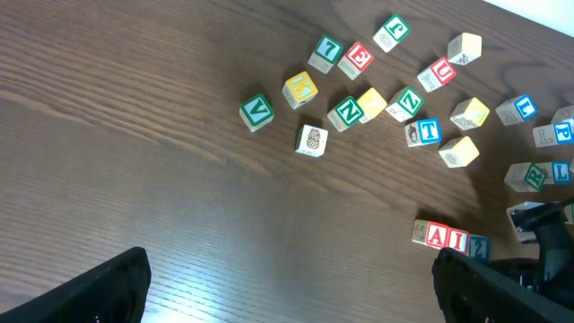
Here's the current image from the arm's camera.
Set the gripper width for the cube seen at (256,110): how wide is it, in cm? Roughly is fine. 4
